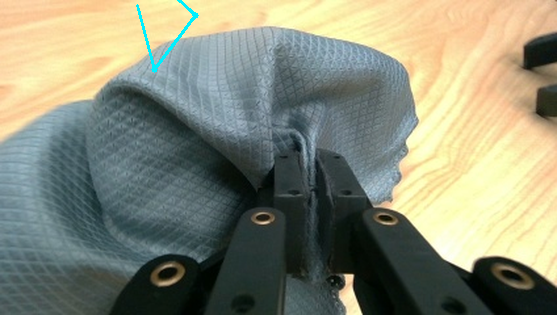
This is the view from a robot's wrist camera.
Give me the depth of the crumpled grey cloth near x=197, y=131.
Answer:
around 0.084 m
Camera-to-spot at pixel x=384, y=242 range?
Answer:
around 0.060 m
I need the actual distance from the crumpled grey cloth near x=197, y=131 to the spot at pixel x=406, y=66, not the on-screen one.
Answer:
around 0.185 m
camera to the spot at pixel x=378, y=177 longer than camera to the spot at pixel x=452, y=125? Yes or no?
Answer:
no
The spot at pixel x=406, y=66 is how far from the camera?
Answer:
around 0.211 m
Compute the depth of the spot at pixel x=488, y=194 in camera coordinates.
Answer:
around 0.156 m
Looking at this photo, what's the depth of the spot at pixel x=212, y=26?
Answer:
around 0.200 m
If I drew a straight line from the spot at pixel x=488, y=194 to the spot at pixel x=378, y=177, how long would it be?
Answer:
around 0.080 m
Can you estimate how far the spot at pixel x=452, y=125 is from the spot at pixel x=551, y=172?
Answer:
around 0.064 m
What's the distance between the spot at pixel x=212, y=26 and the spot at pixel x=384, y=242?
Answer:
around 0.191 m
